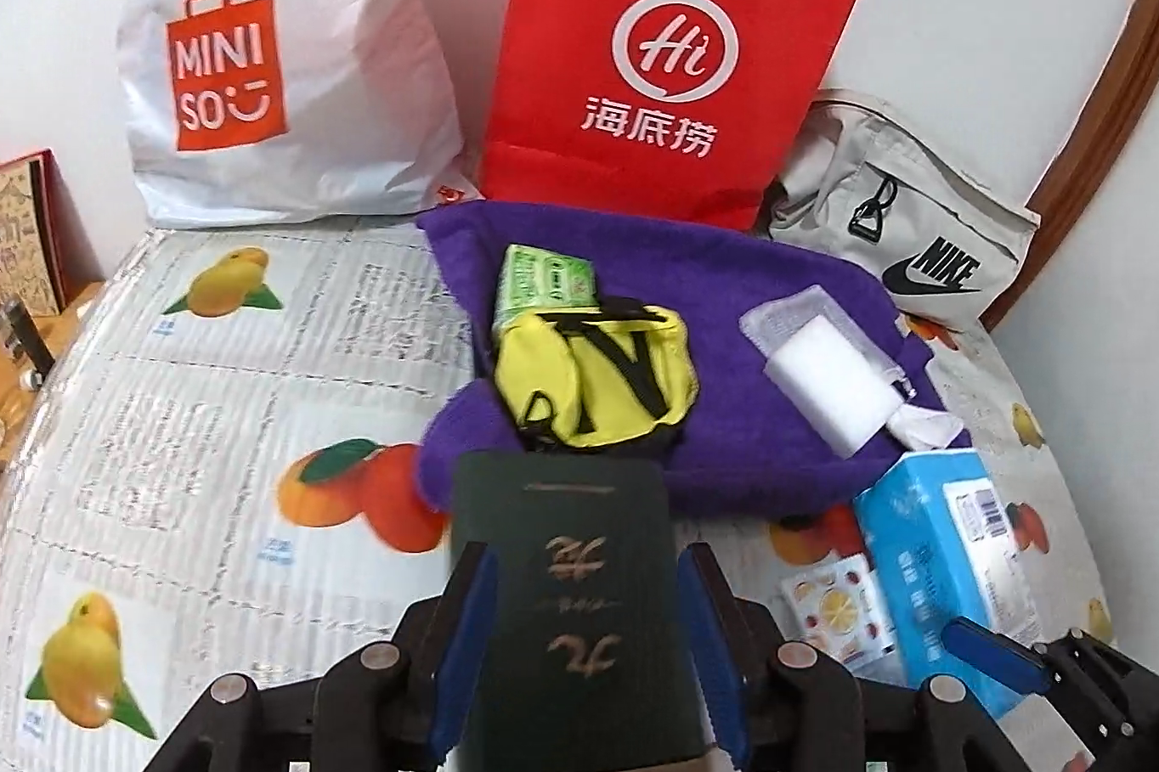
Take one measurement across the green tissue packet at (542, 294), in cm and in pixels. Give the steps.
Real span ≈ 5.5 cm
Edge pixels: (497, 289), (595, 301)
Apparent span = sqrt((595 - 497)^2 + (301 - 289)^2) = 99 px
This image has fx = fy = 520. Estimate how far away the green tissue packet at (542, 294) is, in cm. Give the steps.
Distance = focal length * real span / apparent span = 520 * 5.5 / 99 = 28.9 cm
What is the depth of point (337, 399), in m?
0.245
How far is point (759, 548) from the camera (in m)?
0.258
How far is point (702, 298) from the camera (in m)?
0.363
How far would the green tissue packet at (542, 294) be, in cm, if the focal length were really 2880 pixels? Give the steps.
Distance = focal length * real span / apparent span = 2880 * 5.5 / 99 = 160.0 cm
